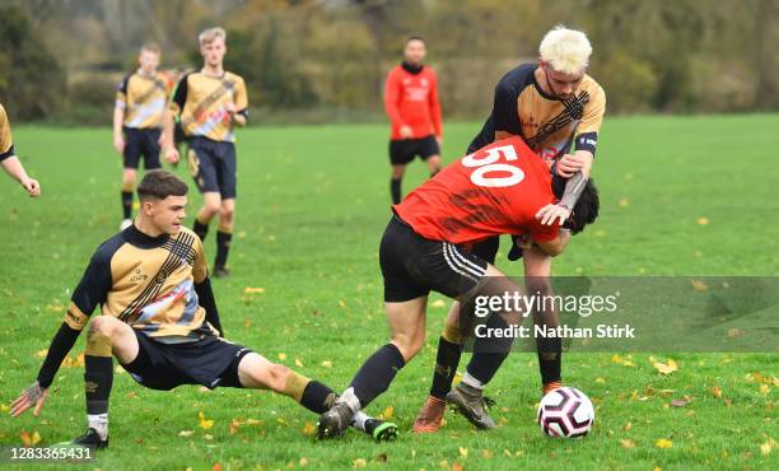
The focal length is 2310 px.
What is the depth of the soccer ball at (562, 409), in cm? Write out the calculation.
Opposite edges: (537, 414), (595, 414)
Actual size ~ 29.5 cm
Size in pixels = 595 - 537 = 58 px
Distance from the camera = focal length * actual size / size in pixels = 2310 * 29.5 / 58 = 1174.9 cm
